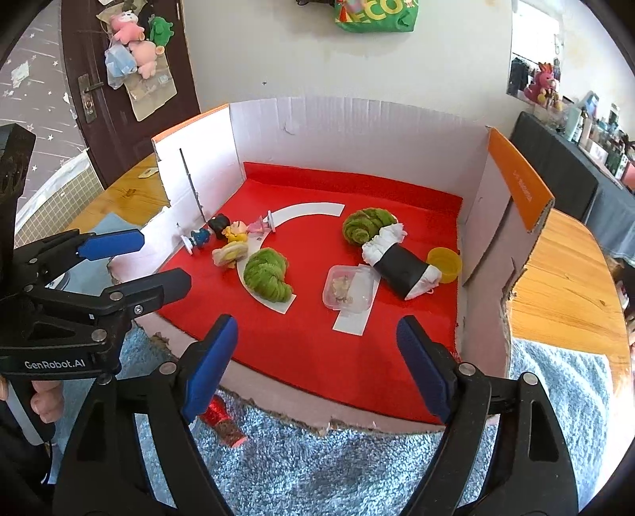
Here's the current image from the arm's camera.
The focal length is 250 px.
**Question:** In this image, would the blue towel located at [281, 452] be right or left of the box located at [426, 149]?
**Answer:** left

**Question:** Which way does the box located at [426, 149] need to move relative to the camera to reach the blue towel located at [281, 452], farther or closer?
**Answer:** closer

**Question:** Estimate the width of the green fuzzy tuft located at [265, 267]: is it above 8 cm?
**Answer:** Nope

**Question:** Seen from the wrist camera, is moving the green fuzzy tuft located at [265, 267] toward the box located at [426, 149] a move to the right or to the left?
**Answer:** right

